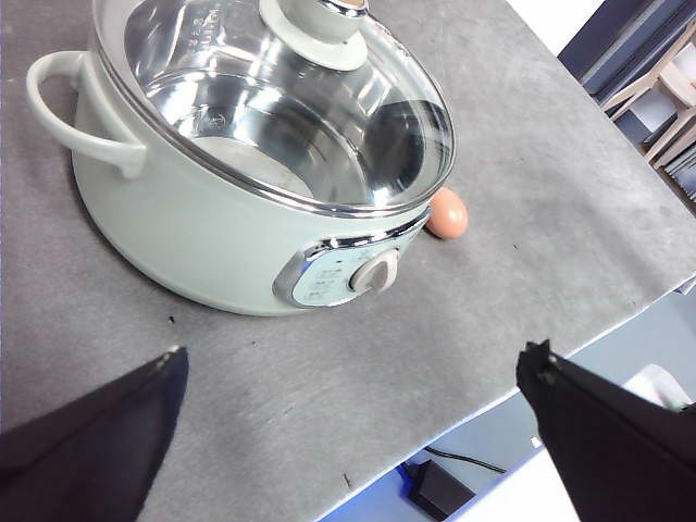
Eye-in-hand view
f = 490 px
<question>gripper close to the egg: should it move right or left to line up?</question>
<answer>Right.</answer>
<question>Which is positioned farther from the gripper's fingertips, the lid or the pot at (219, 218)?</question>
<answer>The lid.</answer>
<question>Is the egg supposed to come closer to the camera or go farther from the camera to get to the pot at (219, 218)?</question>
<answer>Closer.</answer>
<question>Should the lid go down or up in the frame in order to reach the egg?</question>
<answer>Down.</answer>
